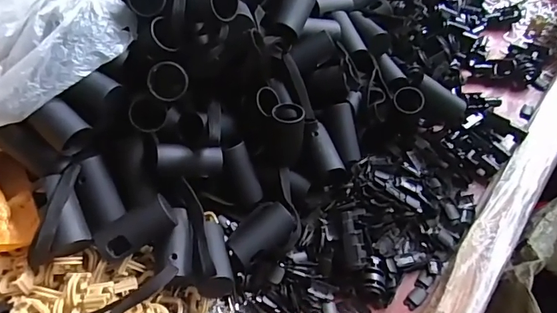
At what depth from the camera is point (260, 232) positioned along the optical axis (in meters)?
0.394

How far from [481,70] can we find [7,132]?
560mm

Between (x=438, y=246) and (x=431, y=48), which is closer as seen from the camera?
(x=438, y=246)

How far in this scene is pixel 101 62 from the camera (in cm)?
35.2

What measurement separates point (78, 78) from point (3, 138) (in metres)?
0.076

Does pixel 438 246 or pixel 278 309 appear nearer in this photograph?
pixel 278 309

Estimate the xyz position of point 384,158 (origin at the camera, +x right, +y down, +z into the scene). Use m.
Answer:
(0.116, 0.003, 0.478)

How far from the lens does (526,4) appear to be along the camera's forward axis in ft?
2.225

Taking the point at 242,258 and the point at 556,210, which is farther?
the point at 556,210

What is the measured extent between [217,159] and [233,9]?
0.437 feet

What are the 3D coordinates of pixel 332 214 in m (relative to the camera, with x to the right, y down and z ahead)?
(0.053, 0.057, 0.426)

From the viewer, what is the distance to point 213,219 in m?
0.425

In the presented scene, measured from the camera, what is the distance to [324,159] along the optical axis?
42.6 centimetres

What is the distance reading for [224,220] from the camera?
0.429 metres

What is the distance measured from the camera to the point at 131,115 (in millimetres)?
354

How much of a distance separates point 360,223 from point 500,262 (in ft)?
0.462

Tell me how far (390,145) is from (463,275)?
152mm

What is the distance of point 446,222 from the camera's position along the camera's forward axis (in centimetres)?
44.9

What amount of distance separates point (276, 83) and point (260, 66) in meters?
0.055

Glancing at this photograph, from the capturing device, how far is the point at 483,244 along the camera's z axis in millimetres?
436

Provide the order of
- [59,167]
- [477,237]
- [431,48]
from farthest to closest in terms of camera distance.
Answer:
[431,48]
[477,237]
[59,167]

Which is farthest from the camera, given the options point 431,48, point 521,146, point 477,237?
point 431,48

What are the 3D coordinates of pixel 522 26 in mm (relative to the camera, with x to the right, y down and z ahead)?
(368, -196, 655)
